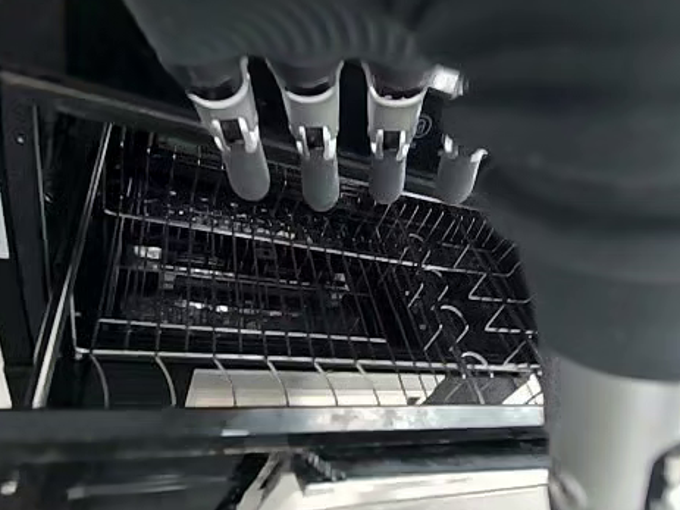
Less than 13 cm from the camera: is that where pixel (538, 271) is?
yes
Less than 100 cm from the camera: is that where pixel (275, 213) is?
yes
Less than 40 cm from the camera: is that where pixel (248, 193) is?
yes
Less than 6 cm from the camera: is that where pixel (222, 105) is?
no
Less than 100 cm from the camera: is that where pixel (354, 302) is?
yes
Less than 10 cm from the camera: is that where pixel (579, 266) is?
yes
